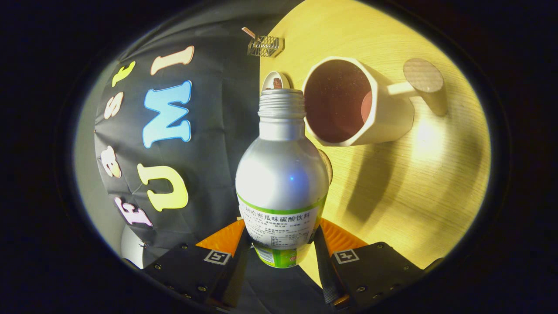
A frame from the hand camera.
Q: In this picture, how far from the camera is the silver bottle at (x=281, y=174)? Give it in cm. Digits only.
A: 7.4
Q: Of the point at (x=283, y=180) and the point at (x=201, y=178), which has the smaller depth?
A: point at (x=283, y=180)
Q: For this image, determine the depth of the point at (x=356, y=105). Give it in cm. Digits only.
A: 17.1
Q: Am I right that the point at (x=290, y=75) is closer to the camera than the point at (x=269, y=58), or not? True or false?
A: True.
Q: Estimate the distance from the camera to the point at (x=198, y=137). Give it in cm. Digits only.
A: 60.0
